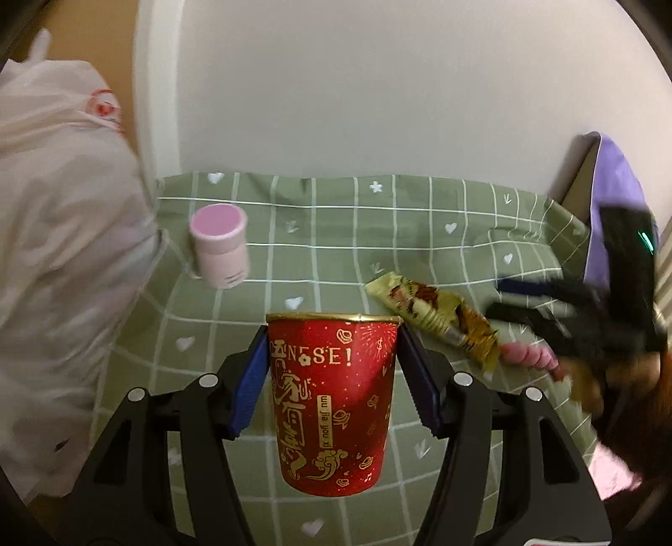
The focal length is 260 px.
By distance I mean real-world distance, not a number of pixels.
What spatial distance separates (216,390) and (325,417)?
0.041m

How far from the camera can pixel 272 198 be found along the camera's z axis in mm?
280

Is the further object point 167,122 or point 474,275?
point 474,275

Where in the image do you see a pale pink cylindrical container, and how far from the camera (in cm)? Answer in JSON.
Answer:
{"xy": [221, 248], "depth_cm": 20.2}

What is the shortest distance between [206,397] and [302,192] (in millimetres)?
248

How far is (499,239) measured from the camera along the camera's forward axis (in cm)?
30.1

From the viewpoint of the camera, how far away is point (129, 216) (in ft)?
0.424

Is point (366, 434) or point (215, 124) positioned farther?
point (215, 124)

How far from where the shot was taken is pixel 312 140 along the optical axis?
0.257 meters

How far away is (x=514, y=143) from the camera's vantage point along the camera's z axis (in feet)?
0.858

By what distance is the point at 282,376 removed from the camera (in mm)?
93

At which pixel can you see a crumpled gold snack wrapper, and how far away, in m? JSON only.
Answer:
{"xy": [437, 319], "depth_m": 0.231}

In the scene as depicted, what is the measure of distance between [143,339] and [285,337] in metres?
0.155

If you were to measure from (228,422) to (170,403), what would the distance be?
2.5 centimetres

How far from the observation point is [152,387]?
0.152 m

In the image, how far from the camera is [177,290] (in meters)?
0.210

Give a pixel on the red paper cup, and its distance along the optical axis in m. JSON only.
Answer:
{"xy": [332, 403], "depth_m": 0.085}

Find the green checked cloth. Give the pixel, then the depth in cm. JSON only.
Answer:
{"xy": [336, 235], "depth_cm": 29.6}

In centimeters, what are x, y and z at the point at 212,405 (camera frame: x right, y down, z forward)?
(-3.7, 4.2, 6.5)

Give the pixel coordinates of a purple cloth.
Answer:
(613, 202)

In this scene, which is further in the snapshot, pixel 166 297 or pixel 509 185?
pixel 509 185

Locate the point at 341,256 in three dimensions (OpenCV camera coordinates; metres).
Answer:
(0.010, -0.014, 0.288)

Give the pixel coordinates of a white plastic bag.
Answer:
(59, 235)
